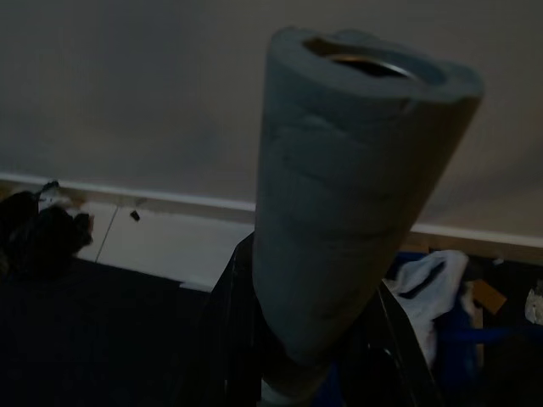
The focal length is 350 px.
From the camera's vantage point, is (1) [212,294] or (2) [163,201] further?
(2) [163,201]

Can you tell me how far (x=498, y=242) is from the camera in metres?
0.538

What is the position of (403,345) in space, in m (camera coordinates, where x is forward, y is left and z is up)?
(0.064, -0.024, -0.027)

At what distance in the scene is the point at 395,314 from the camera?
7.0 cm

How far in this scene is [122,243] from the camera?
29.51 inches

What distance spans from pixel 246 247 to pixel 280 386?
3.3 cm

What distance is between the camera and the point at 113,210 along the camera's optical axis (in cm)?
78.2

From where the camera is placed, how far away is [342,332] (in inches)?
2.65

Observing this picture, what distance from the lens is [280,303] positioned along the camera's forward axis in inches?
2.40

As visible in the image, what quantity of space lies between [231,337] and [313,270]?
2.0 cm

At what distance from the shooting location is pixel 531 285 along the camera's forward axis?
57.0cm

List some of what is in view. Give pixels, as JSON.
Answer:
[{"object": "grey foam-covered tube", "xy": [352, 195]}]

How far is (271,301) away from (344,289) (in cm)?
1.4

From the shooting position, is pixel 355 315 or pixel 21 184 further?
pixel 21 184

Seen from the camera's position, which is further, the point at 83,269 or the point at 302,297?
the point at 83,269

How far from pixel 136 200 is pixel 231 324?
2.397 ft

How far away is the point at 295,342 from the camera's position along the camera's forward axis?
66 millimetres

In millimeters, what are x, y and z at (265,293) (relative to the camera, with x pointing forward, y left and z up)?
(63, 2, -16)
